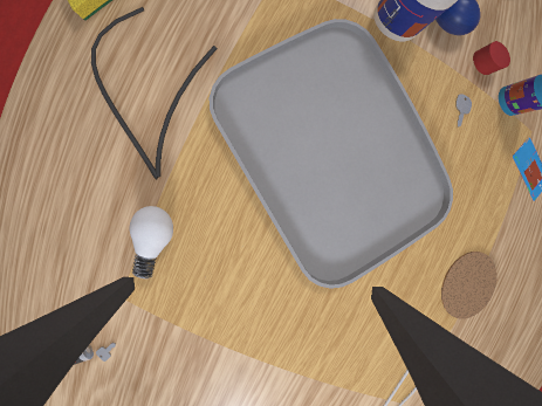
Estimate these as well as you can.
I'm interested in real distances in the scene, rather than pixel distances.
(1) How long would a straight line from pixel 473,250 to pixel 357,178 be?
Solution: 207 mm
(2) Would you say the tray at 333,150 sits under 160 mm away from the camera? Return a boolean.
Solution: false
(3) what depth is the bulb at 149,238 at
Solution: 336 mm
